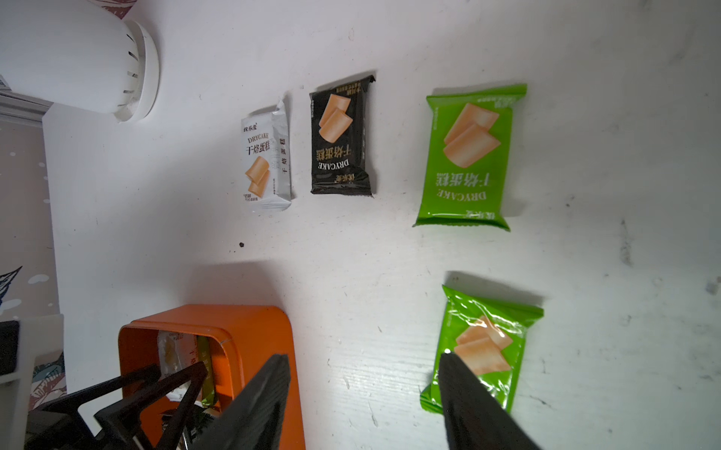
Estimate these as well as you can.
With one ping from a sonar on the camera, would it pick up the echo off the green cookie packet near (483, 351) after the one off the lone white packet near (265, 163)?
No
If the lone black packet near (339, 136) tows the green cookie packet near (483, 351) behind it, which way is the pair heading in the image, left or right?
Left
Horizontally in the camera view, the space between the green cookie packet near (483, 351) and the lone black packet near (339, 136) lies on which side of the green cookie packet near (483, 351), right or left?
Left
